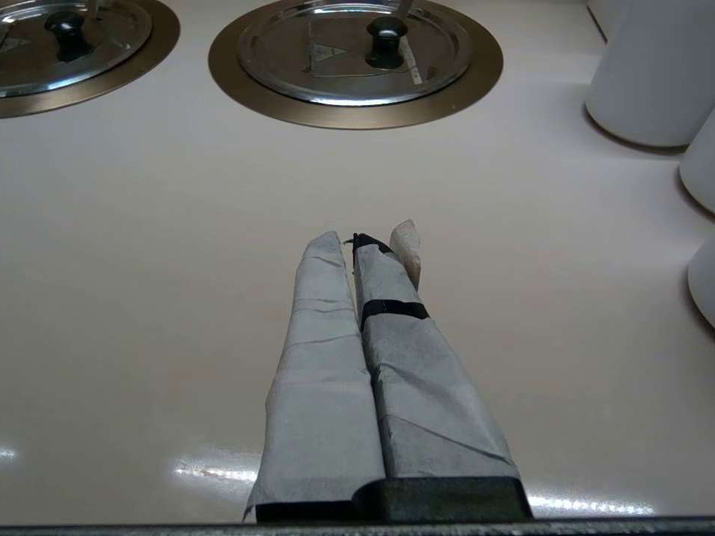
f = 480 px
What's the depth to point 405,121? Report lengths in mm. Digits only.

402

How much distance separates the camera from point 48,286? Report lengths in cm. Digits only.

28

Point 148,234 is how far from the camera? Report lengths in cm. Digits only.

31

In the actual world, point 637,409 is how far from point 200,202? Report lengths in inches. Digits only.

11

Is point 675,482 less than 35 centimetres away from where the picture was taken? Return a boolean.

true

